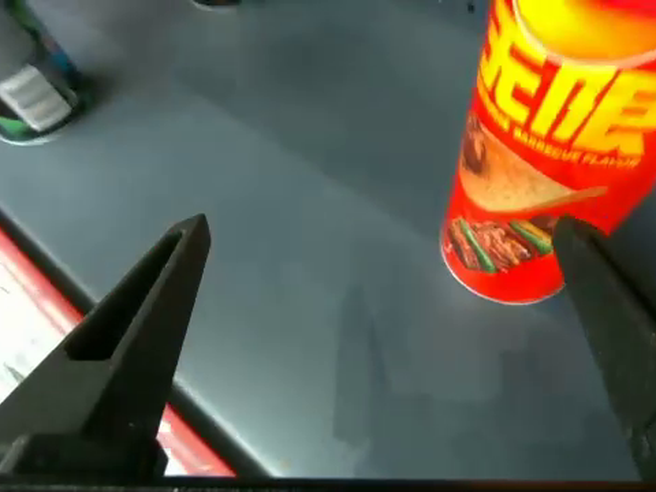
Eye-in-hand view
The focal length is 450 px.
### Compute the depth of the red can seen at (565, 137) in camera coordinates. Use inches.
4.5 inches

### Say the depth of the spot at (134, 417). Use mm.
85 millimetres

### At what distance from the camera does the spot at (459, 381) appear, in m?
0.199 metres

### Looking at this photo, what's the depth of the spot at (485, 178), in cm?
14.9 centimetres

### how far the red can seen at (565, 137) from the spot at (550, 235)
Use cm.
4.8 centimetres

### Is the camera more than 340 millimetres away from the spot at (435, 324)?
No

